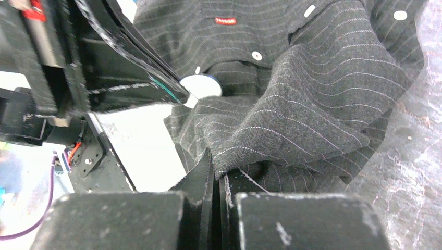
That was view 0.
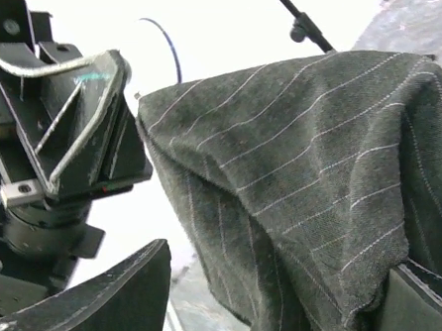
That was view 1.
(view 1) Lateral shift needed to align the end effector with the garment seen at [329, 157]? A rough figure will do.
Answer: right: 20 millimeters
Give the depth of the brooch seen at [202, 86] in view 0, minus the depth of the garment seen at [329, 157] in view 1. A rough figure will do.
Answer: 65 millimeters
